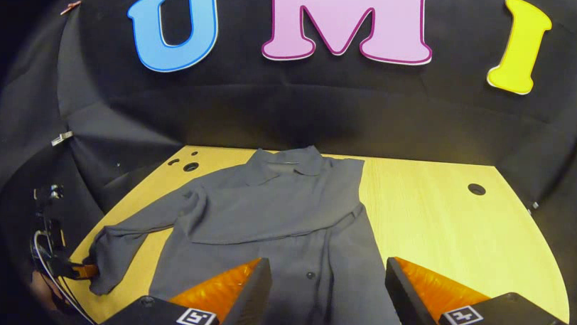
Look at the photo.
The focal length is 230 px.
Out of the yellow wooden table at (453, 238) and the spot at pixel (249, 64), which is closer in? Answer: The yellow wooden table at (453, 238), by the look of it.
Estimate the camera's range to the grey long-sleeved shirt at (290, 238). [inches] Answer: The camera is 16.0 in from the grey long-sleeved shirt at (290, 238).
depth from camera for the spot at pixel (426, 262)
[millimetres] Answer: Roughly 317 mm from the viewpoint.
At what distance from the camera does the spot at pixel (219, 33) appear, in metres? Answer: Depth: 0.433 m.
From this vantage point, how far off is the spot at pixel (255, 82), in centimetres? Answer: Looks like 52.8 cm.
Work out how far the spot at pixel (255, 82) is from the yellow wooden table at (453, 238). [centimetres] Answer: They're about 60.0 cm apart.
